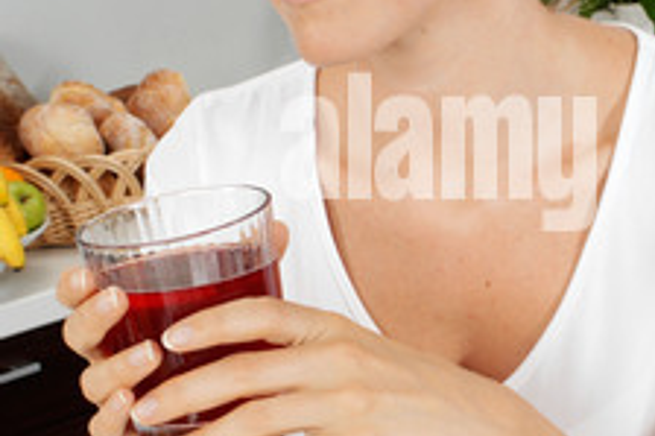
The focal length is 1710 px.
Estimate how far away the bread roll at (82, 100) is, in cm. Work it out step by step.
Edges: (56, 86), (111, 111)
True size: about 9.8 cm
Size in the image = sqrt((111 - 56)^2 + (111 - 86)^2) = 60 px
Depth = focal length * true size / size in the image = 1710 * 9.8 / 60 = 279.3 cm
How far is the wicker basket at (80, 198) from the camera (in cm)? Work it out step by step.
Edges: (10, 167), (148, 154)
True size: about 21.0 cm
Size in the image = sqrt((148 - 10)^2 + (167 - 154)^2) = 139 px
Depth = focal length * true size / size in the image = 1710 * 21.0 / 139 = 258.3 cm
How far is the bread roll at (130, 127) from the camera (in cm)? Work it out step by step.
Edges: (100, 135), (154, 135)
True size: about 8.5 cm
Size in the image = 154 - 100 = 54 px
Depth = focal length * true size / size in the image = 1710 * 8.5 / 54 = 269.2 cm
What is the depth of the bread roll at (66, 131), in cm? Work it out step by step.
Edges: (18, 133), (99, 133)
True size: about 12.8 cm
Size in the image = 99 - 18 = 81 px
Depth = focal length * true size / size in the image = 1710 * 12.8 / 81 = 270.2 cm
